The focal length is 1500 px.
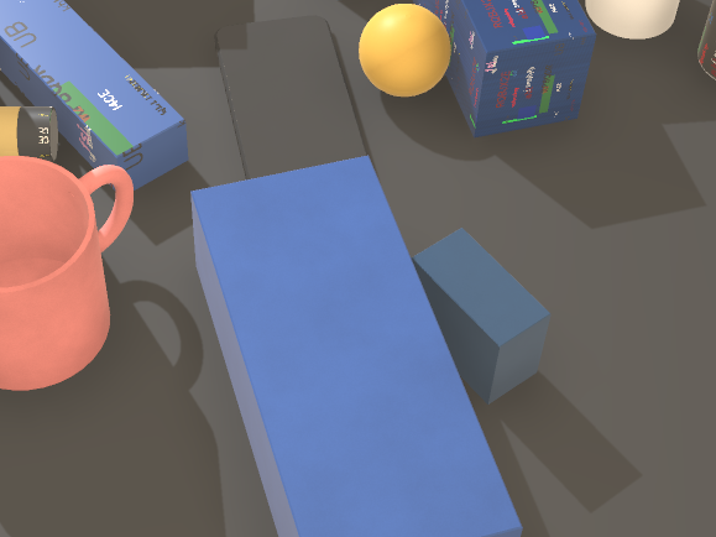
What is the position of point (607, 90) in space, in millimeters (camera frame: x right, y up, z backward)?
(158, 112, -950)

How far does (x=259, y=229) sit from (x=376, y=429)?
135mm

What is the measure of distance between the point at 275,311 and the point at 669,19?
38.1cm

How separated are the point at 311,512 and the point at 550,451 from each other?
0.529 ft

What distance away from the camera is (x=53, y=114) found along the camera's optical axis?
2.900ft

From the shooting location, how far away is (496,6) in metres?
0.887

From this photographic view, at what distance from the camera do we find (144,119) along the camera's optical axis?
0.869 metres

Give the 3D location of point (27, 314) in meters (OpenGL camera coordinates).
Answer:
(-0.164, -0.023, -0.745)

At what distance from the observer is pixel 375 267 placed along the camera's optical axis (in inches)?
30.36

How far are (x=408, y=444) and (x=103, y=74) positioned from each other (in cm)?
32.2

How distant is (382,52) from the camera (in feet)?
2.953

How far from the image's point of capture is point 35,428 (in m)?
0.781

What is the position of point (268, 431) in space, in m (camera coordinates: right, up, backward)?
(-0.042, -0.077, -0.709)

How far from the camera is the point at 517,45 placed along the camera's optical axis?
2.847ft

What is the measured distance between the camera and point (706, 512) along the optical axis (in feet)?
2.517

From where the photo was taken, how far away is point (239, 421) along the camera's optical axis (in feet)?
2.589
